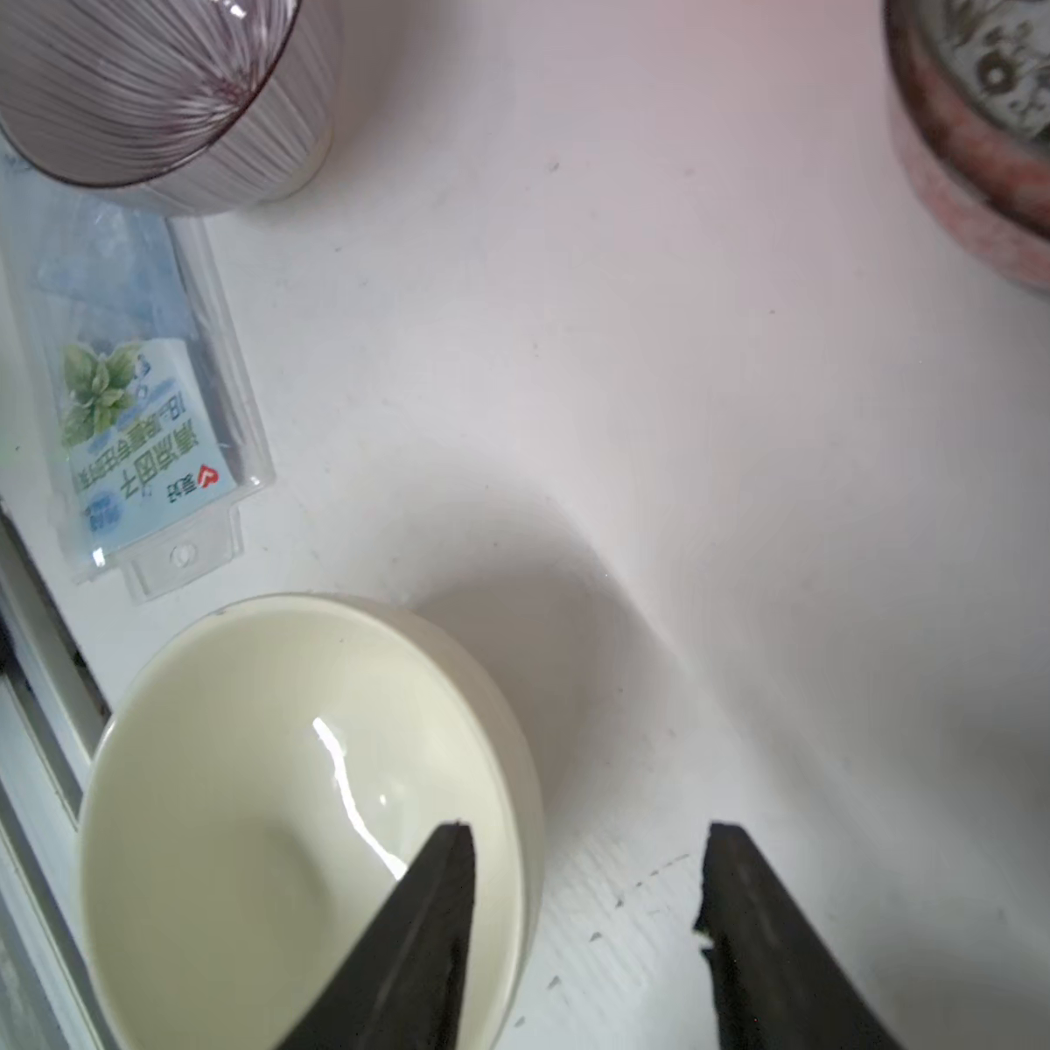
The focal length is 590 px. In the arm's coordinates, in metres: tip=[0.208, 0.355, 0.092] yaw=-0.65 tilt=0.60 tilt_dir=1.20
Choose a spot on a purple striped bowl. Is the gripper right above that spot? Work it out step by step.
Purple striped bowl: pixel (166, 103)
Where the gripper would land: (634, 734)
Gap right in the image ≈ -0.165 m
Gap up in the image ≈ 0.202 m
Image right, in the arm's axes = (cos(yaw), sin(yaw)) = (cos(-0.65), sin(-0.65)) = (0.796, -0.605)
Image up, in the arm's axes = (-sin(yaw), cos(yaw)) = (0.605, 0.796)
Move = gap right * image right + gap up * image up = -0.165 * (0.796, -0.605) + 0.202 * (0.605, 0.796) = (-0.009, 0.261) m
Target = tip + move = (0.208, 0.355) + (-0.009, 0.261) = (0.199, 0.616) m
Length of the move = sqrt((-0.009)^2 + 0.261^2) = 0.261 m
Lined up (within 0.02 m)? 0.261 >= 0.02, so no
